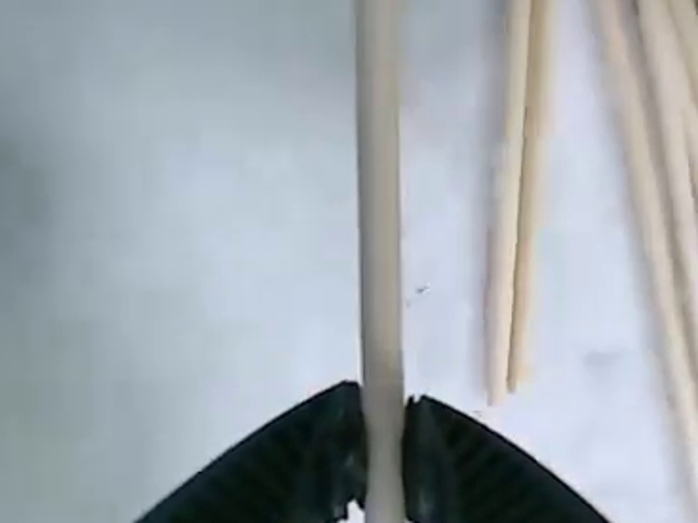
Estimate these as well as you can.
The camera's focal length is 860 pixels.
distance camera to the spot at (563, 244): 20.1 cm
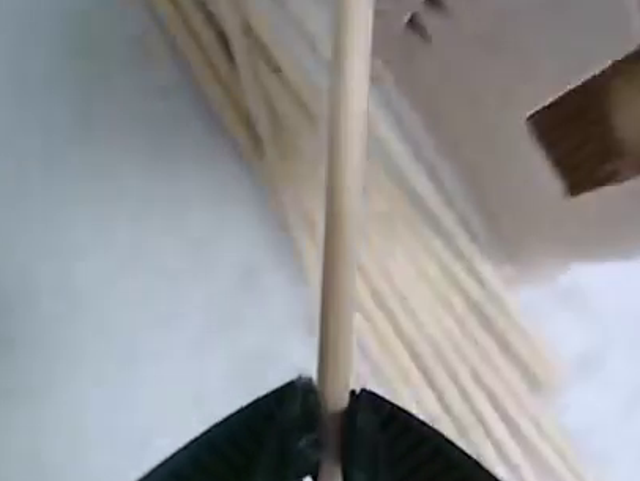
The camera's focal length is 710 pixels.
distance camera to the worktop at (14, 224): 20.2 cm
